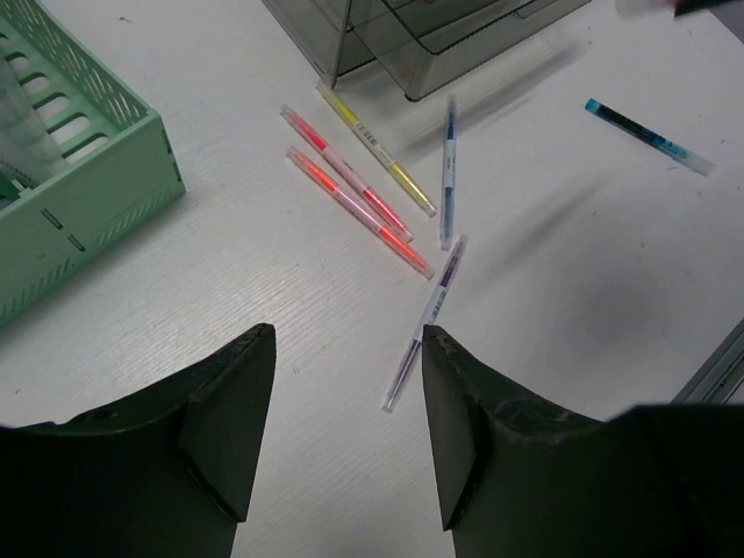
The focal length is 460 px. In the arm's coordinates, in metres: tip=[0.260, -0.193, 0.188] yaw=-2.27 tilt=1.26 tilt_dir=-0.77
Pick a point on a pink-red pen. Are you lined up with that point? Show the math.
Pink-red pen: at (357, 183)
Going straight down, the gripper lands at: (301, 398)
Gap right in the image ≈ 0.035 m
Gap up in the image ≈ 0.171 m
Image right, in the arm's axes = (cos(yaw), sin(yaw)) = (cos(-2.27), sin(-2.27)) = (-0.644, -0.765)
Image up, in the arm's axes = (-sin(yaw), cos(yaw)) = (0.765, -0.644)
Move = gap right · image right + gap up · image up = 0.035 · (-0.644, -0.765) + 0.171 · (0.765, -0.644) = (0.108, -0.137) m
Target = tip + move = (0.260, -0.193) + (0.108, -0.137) = (0.368, -0.330) m
Length of the move = √(0.108² + (-0.137)²) = 0.174 m
Lined up (within 0.02 m)? 0.174 ≥ 0.02, so no
